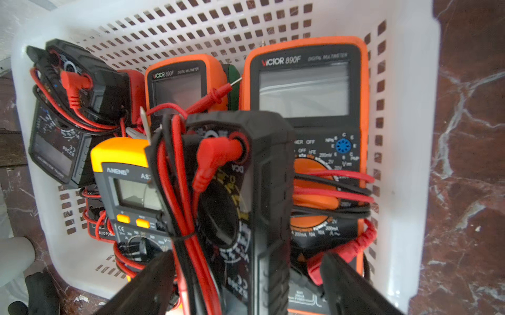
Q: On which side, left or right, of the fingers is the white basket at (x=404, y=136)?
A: Right, judging by the image.
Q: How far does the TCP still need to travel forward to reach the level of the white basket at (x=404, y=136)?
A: Roughly 2.9 cm ahead of the tips.
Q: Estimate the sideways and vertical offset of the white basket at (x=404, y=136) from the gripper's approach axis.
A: Go 8.5 cm to the right and 5.5 cm up.
